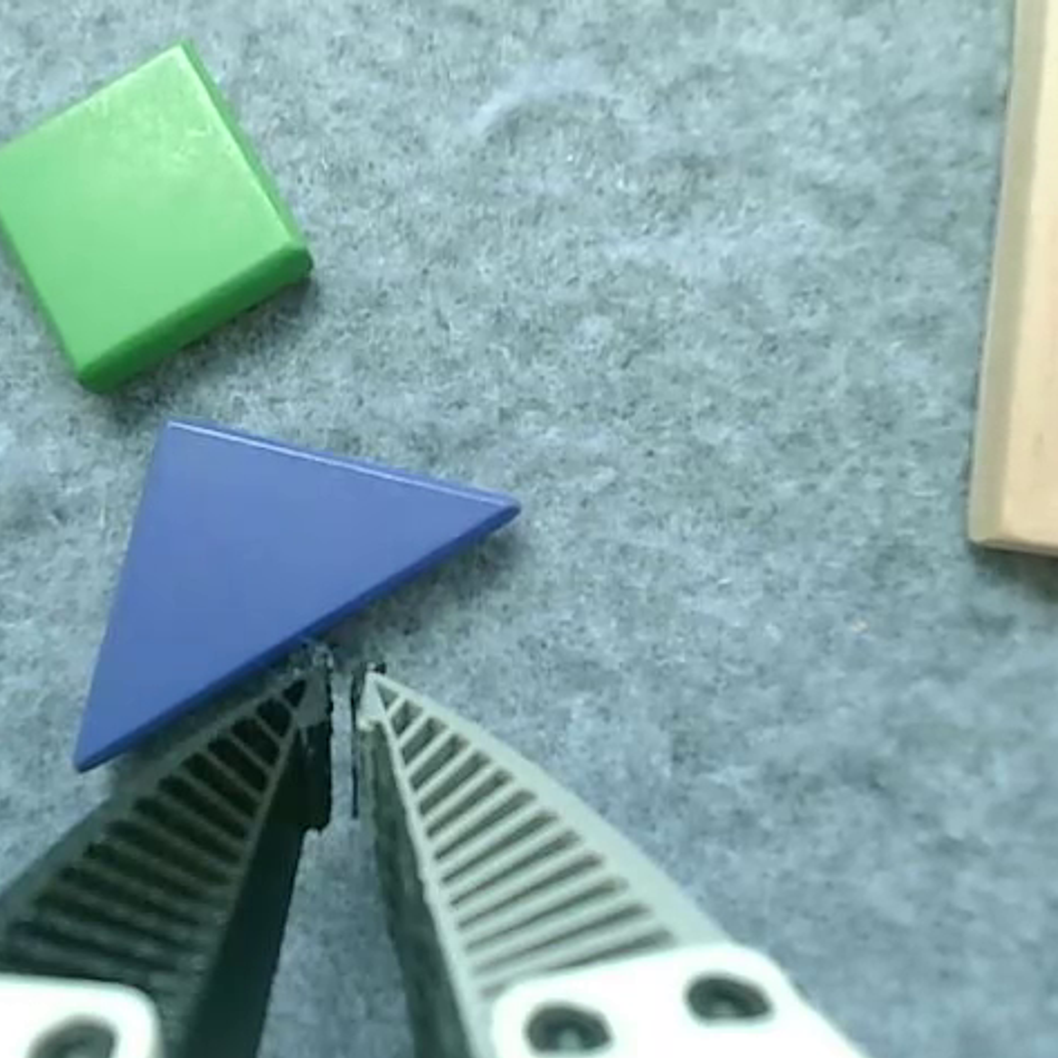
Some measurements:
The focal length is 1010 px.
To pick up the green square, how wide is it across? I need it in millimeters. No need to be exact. 35 mm
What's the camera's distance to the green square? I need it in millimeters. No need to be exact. 134 mm
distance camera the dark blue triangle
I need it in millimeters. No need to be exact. 127 mm
